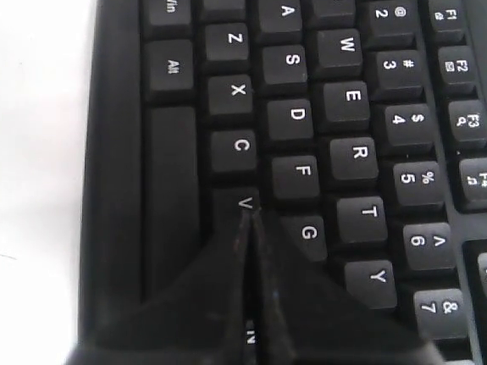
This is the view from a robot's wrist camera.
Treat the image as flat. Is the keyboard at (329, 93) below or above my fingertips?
above
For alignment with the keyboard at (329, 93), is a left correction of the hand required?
no
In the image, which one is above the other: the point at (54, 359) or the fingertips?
the fingertips
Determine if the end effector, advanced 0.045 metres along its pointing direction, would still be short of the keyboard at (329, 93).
no
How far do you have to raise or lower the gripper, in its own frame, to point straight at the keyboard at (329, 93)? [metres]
up 0.042 metres
